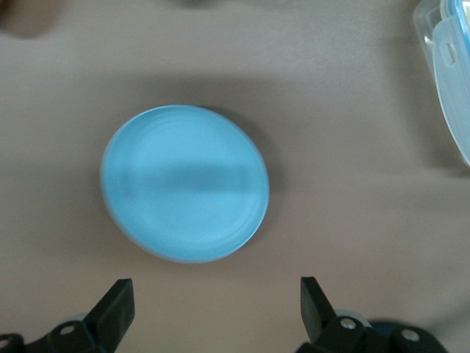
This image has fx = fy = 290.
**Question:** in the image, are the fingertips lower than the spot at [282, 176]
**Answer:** Yes.

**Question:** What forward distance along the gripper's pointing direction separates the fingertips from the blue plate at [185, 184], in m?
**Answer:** Around 0.197 metres.

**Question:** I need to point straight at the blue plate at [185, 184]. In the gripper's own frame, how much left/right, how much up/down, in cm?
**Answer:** Left 5.2 centimetres / up 2.9 centimetres.

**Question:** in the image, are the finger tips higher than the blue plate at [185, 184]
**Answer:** No.

